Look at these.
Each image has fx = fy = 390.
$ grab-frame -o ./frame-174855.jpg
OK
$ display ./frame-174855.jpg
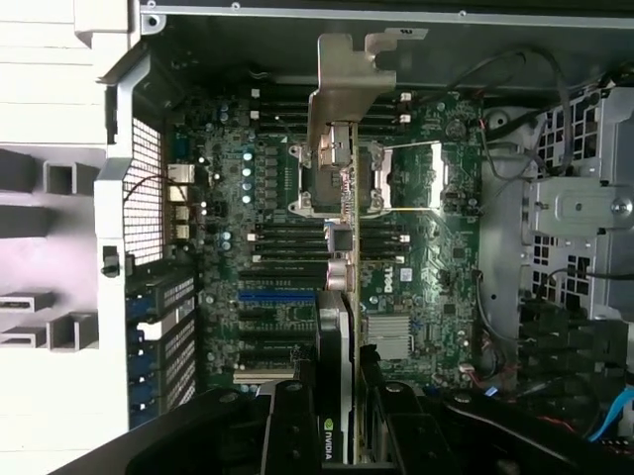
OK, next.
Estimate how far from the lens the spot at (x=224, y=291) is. 39.4 cm
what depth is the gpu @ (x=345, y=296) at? 15.4 cm
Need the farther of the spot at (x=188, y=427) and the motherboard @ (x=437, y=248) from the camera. The motherboard @ (x=437, y=248)
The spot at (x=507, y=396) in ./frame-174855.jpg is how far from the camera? 33.5 cm
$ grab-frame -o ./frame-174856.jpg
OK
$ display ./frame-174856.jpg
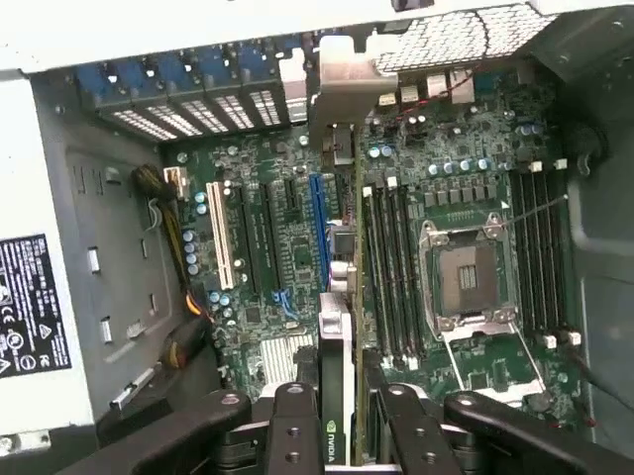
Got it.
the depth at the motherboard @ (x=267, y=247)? 32.6 cm
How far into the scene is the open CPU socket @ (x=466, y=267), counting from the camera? 32.8 cm
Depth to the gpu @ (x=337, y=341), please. 13.6 cm
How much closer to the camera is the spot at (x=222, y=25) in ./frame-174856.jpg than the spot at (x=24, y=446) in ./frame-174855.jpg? 24.9 cm
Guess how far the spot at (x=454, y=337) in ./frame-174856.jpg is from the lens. 31.9 cm
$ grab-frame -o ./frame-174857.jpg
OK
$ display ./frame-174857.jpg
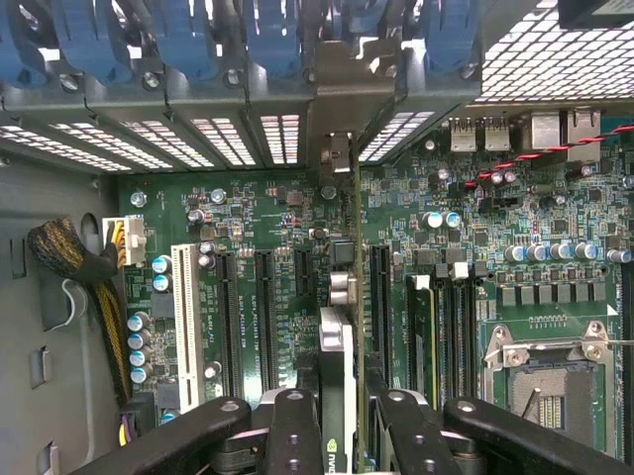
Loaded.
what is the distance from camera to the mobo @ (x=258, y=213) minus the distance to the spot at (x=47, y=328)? 5.6 cm
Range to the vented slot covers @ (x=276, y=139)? 14.4 cm
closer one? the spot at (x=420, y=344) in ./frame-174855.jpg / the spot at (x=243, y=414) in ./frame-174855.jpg The spot at (x=243, y=414) in ./frame-174855.jpg
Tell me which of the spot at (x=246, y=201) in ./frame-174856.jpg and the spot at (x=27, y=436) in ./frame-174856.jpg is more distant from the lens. The spot at (x=246, y=201) in ./frame-174856.jpg
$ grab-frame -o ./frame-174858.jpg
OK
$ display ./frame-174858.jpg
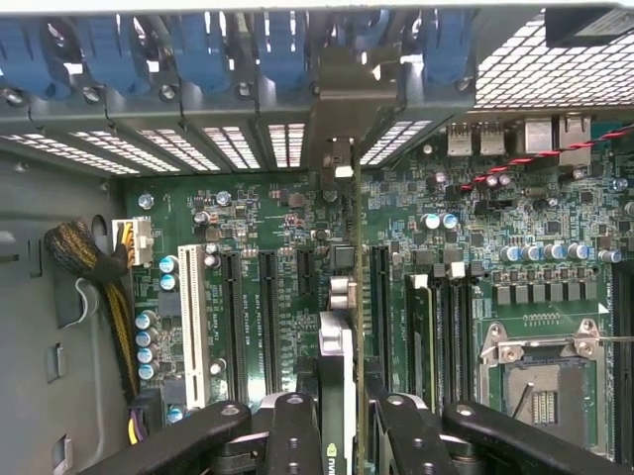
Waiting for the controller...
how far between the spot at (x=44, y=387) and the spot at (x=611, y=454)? 30.2 cm
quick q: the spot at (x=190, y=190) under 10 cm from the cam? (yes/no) No
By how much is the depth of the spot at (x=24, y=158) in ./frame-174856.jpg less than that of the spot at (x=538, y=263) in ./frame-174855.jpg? 22.6 cm
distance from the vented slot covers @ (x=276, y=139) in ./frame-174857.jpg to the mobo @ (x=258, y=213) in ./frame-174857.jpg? 7.2 cm
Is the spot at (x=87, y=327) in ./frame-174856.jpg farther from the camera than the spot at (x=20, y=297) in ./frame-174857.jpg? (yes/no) Yes
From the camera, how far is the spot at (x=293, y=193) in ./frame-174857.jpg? 21.0 cm
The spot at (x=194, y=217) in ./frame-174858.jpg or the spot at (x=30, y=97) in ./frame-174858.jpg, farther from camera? The spot at (x=194, y=217) in ./frame-174858.jpg
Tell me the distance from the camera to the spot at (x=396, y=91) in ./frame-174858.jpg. 10.7 cm
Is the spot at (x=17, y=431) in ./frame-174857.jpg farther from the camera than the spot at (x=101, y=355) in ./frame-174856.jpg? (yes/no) No
